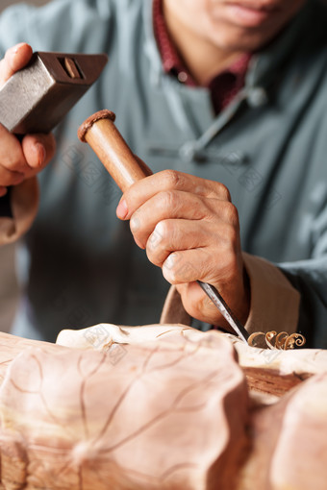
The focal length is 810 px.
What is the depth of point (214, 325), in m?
0.696
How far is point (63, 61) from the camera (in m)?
0.636
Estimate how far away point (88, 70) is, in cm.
65.2
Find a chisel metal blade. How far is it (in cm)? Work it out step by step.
Location: (224, 309)
Endpoints: (201, 281), (246, 343)
Size in pixels = √((246 - 201)² + (343 - 281)²) = 77 px
Physical size ≈ 5.9 cm
Distance from the camera = focal length × physical size / size in pixels = 810 × 5.9 / 77 = 62.1 cm
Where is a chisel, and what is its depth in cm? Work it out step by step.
Location: (130, 175)
Endpoints: (89, 117), (245, 342)
Size in pixels = √((245 - 89)² + (342 - 117)²) = 274 px
Physical size ≈ 21.1 cm
Distance from the camera = focal length × physical size / size in pixels = 810 × 21.1 / 274 = 62.4 cm
